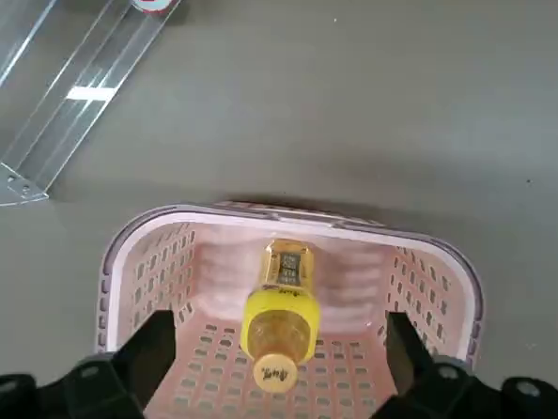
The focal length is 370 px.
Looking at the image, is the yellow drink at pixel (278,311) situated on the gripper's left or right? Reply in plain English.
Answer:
From the hand's current position, the yellow drink at pixel (278,311) is to the left.
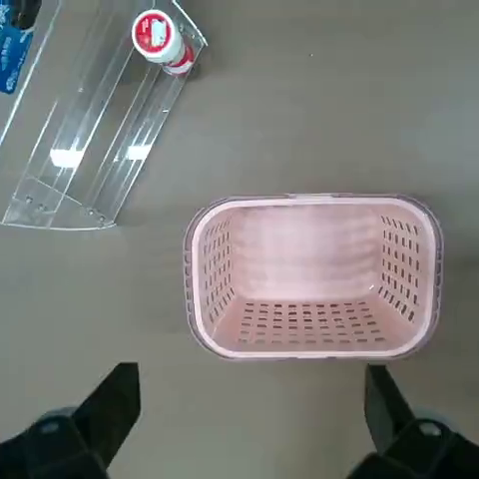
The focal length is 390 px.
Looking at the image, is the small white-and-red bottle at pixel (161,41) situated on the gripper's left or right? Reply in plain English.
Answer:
From the hand's current position, the small white-and-red bottle at pixel (161,41) is to the left.
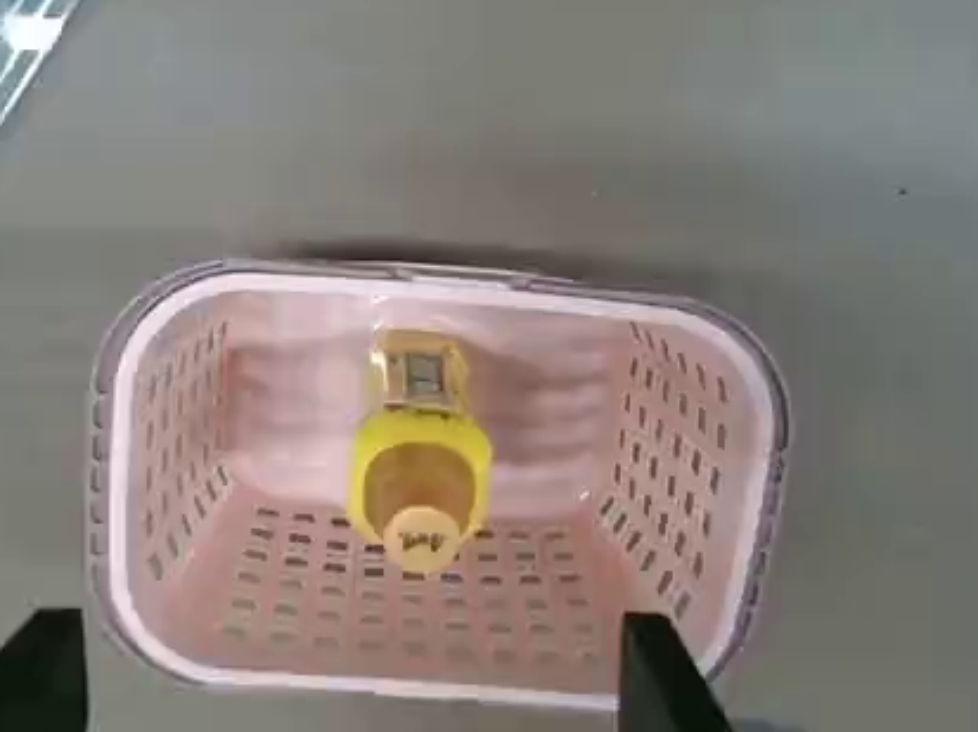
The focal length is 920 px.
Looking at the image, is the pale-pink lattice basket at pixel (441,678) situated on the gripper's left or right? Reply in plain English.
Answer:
From the hand's current position, the pale-pink lattice basket at pixel (441,678) is to the right.
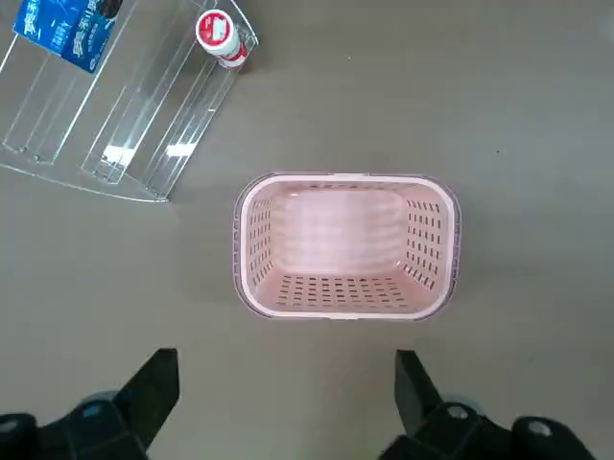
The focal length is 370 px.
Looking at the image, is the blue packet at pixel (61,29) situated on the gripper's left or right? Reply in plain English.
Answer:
From the hand's current position, the blue packet at pixel (61,29) is to the left.
